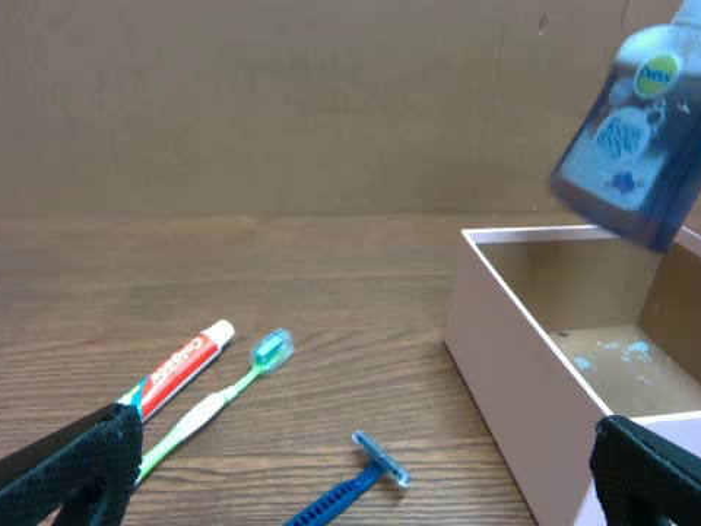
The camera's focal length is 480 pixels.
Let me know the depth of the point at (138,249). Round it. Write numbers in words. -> fifty-three centimetres
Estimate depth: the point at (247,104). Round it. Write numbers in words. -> fifty-five centimetres
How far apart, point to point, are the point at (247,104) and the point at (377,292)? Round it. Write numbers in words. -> twenty-seven centimetres
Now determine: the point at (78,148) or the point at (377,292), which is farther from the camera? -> the point at (78,148)
